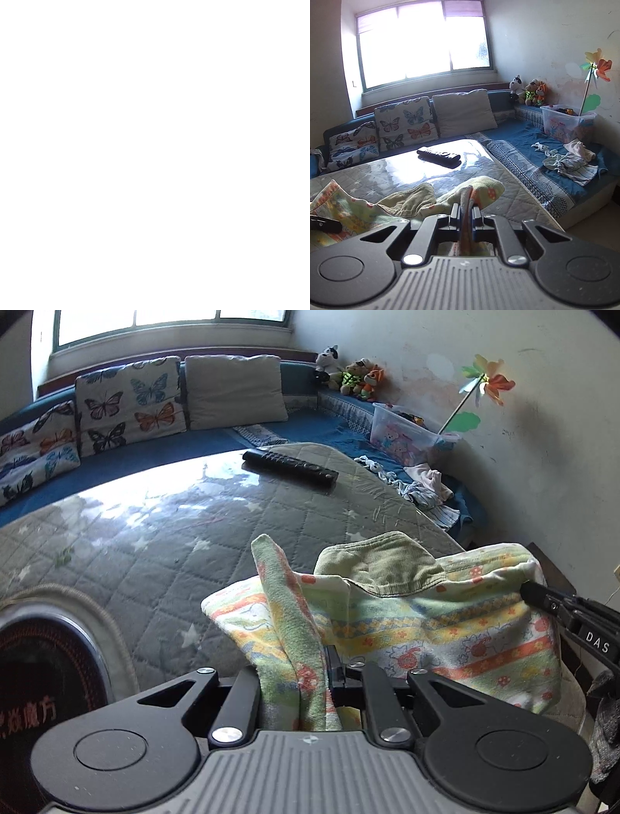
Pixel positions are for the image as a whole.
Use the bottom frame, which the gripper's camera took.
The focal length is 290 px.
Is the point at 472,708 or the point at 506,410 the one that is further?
the point at 506,410

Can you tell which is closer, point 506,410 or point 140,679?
point 140,679

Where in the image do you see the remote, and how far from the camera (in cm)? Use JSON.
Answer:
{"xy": [290, 465], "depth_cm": 44.3}

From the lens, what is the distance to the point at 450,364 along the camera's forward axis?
1.088m

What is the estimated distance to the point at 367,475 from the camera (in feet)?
1.661

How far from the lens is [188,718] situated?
0.217 ft

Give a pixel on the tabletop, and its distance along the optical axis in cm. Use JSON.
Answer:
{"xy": [174, 550], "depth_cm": 29.5}

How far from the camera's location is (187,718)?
6.6cm

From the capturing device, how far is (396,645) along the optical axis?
0.613 ft

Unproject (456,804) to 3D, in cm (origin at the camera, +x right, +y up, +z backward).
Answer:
(2.7, -4.2, -3.7)

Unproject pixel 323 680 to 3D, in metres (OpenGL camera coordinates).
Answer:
(0.004, -0.038, -0.106)

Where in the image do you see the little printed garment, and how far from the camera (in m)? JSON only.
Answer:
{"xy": [446, 640], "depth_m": 0.195}

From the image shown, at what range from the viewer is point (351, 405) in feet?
5.027

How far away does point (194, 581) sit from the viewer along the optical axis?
274 mm

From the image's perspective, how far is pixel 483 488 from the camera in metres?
1.260

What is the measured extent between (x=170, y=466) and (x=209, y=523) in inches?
7.34

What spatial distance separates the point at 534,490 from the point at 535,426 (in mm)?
318

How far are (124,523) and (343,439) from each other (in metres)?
1.415

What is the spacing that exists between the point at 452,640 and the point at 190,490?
0.380 m

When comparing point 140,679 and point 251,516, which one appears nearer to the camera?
point 140,679
